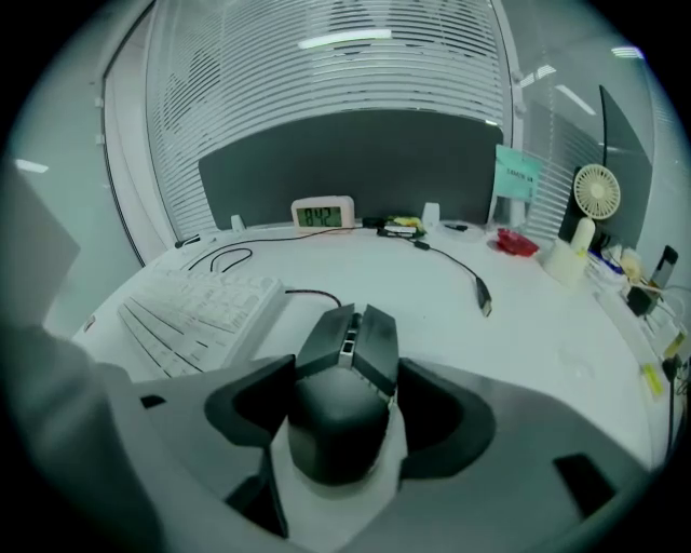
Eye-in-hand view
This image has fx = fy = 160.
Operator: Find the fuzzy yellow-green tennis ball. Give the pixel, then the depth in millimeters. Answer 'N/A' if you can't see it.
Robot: N/A
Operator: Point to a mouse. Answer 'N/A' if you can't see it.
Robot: column 343, row 405
